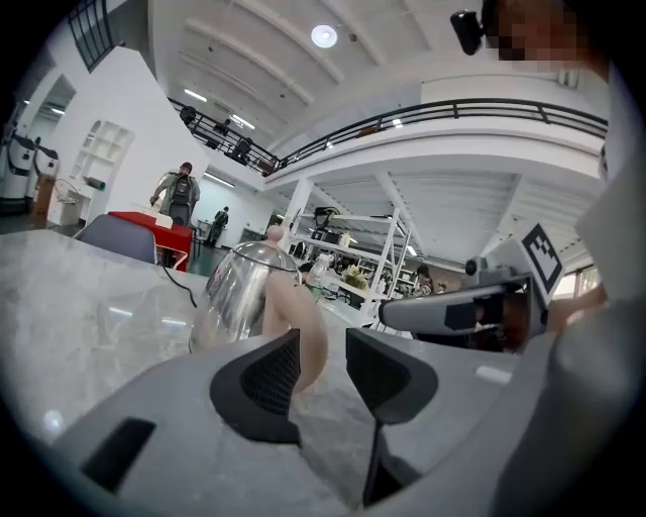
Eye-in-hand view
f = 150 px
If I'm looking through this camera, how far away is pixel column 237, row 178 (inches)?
149.0 inches
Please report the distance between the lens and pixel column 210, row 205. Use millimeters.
4075 millimeters
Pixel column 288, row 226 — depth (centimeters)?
280.7 centimeters
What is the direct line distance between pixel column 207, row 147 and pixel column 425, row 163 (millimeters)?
4915 millimeters
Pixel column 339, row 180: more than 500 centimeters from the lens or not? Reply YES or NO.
NO
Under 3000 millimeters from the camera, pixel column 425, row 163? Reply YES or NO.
YES
